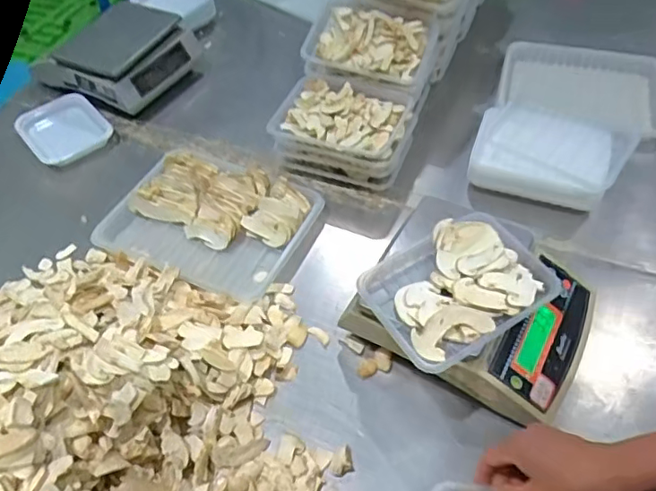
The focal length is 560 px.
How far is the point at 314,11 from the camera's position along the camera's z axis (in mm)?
1056

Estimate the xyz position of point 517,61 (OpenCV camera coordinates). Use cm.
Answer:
(32.9, -31.9, 97.0)

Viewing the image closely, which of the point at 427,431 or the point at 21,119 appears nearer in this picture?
the point at 427,431

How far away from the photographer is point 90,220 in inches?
32.22

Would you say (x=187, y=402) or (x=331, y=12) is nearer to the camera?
(x=187, y=402)

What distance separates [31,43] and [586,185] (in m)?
2.405

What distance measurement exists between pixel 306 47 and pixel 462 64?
1.229 feet

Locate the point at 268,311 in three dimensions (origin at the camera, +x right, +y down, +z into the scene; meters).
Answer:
(-0.073, 0.081, 0.692)

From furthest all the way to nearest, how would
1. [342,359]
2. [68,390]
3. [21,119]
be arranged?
[21,119], [342,359], [68,390]

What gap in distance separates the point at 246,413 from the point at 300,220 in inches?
10.56

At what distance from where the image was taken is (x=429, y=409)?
0.614 metres

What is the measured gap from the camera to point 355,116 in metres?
0.781

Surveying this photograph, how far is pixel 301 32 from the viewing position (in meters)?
1.042

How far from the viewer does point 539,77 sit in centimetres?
97.5

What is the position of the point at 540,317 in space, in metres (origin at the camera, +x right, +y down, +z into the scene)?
(0.236, 0.080, 0.614)

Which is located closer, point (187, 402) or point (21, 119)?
point (187, 402)

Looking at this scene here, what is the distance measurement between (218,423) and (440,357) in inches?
9.63

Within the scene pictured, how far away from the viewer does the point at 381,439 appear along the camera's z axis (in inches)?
23.57

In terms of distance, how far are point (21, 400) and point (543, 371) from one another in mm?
496

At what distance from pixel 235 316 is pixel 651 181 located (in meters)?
0.614

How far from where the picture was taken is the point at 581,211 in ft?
2.494

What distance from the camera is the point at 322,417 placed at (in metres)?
0.620

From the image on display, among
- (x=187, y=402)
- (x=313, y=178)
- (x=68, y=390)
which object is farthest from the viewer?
(x=313, y=178)
